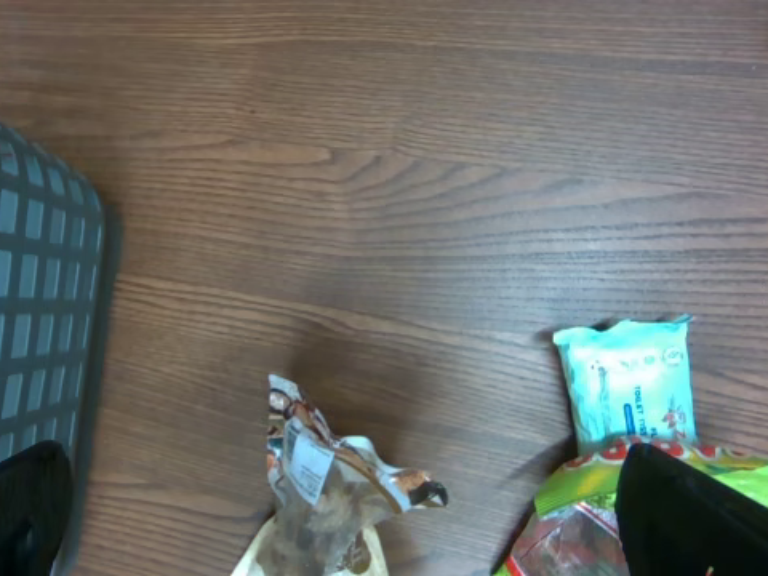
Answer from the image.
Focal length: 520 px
(1) If the end effector travels 4 inches straight along where it's pointed, does it stop short of the teal packet at 624,360? (yes/no)
Solution: Yes.
(2) In order to align with the teal packet at 624,360, should the arm translate left or right? Tell me briefly.
Solution: Right, that's it.
